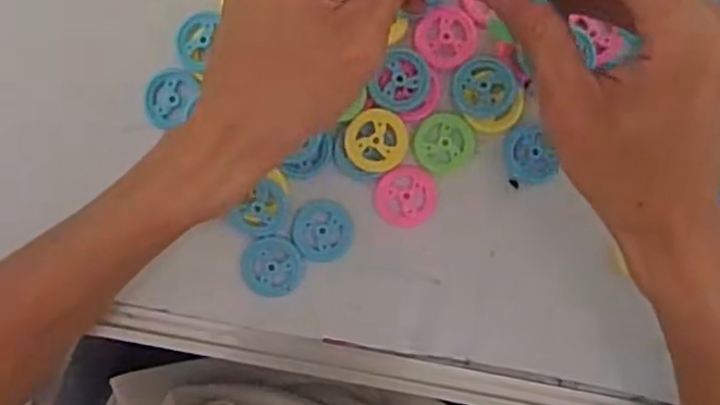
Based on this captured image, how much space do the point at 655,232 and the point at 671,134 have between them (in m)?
0.042

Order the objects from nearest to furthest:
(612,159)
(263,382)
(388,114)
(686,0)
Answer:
(686,0), (612,159), (388,114), (263,382)

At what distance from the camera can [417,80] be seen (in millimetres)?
356

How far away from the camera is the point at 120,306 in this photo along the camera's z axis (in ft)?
1.167

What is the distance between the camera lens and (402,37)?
1.173 feet

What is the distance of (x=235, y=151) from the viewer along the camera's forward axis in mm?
266

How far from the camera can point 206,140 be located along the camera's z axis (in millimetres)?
267

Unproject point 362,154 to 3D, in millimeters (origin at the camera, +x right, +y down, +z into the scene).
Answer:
(1, -23, 356)

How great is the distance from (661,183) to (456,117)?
0.112 m

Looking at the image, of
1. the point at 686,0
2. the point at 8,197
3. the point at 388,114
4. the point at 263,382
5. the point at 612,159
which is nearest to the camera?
the point at 686,0

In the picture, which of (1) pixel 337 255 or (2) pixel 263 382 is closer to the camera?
(1) pixel 337 255

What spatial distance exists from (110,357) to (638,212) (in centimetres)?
44.4

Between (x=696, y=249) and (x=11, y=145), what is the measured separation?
0.336m

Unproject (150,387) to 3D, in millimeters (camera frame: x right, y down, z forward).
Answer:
(-141, 124, 477)

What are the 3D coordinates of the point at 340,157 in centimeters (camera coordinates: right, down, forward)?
(-1.0, -2.2, 35.7)

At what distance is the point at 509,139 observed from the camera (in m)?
0.363

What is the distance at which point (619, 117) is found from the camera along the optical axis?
0.877ft

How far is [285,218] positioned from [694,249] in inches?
7.04

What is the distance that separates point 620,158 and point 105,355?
45.2 centimetres

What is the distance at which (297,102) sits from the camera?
26.1 centimetres

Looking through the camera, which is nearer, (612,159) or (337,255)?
(612,159)

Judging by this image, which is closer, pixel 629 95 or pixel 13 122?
pixel 629 95

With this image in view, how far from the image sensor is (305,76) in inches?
10.24
